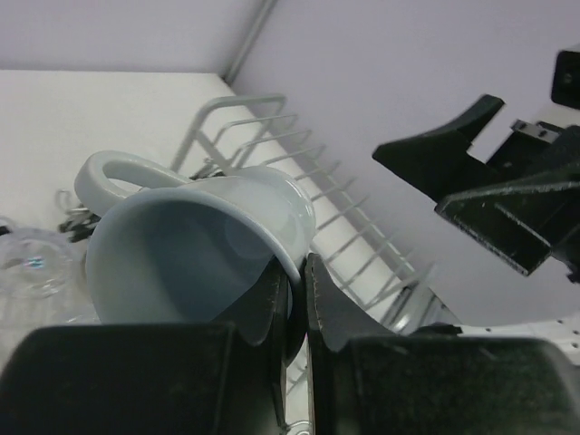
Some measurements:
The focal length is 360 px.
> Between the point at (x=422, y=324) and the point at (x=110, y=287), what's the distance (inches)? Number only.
28.4
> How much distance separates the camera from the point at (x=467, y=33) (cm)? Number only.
64.1
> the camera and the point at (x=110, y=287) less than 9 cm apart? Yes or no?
No.
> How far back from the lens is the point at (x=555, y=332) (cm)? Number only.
48.8
